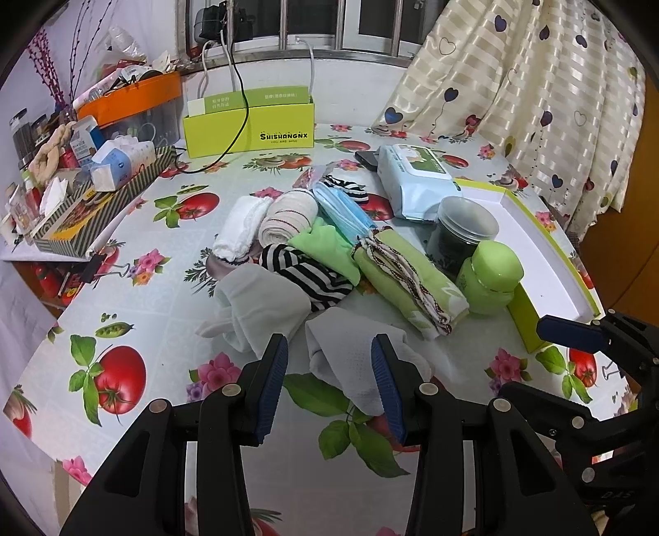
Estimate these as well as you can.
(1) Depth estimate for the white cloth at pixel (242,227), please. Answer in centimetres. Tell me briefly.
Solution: 24.7 cm or so.
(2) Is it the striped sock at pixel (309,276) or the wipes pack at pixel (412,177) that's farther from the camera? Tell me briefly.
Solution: That would be the wipes pack.
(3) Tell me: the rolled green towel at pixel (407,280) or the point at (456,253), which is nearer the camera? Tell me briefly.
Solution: The rolled green towel at pixel (407,280) sits closer.
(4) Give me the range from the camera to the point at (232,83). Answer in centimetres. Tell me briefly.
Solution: The point at (232,83) sits about 48.5 cm away.
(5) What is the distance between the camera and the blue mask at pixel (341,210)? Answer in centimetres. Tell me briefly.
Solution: The depth is 25.9 cm.
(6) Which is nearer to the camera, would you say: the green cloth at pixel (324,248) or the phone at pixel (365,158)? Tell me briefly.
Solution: The green cloth, I think.
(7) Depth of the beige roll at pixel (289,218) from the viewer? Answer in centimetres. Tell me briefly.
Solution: Its depth is about 22.8 cm.
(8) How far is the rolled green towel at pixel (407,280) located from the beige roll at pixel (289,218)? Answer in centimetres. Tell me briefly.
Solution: Looks like 11.9 cm.
